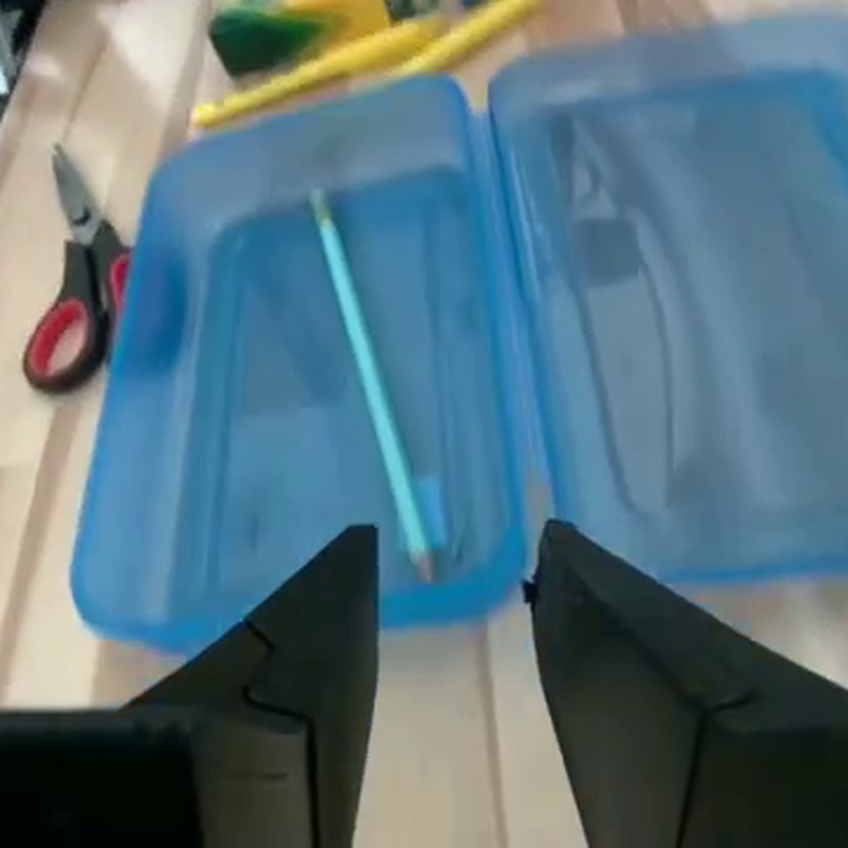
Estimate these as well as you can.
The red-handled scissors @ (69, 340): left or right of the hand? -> My answer: left.
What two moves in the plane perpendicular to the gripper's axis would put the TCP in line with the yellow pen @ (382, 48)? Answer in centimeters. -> The in-plane displacement from the gripper axis to the yellow pen @ (382, 48) amounts to 0.7 centimeters to the left and 10.0 centimeters up.
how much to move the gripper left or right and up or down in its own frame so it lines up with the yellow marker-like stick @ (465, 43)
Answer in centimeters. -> It's 3.2 centimeters to the right and 10.1 centimeters up in the gripper's frame.
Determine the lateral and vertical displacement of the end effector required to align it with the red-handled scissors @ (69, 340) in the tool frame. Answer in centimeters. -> To center the red-handled scissors @ (69, 340) on the tool axis, the gripper moves 14.4 centimeters to the left and 2.4 centimeters down.
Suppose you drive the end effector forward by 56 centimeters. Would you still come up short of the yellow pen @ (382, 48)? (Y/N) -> N.
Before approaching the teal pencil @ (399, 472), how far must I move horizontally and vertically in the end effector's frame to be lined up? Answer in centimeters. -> The sideways and vertical offset from the gripper's axis to the teal pencil @ (399, 472) is 0.3 centimeters to the left and 4.5 centimeters down.
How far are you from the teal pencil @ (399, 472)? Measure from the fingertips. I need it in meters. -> The gap is 0.142 meters.
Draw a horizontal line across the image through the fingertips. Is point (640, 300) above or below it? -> In the image, point (640, 300) is above the fingertips.
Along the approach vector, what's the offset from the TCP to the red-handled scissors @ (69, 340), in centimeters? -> Approx. 22.9 centimeters.
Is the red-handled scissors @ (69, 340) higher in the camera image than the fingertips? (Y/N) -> Y.
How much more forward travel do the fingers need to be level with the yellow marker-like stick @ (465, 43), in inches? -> Estimated 12.0 inches.
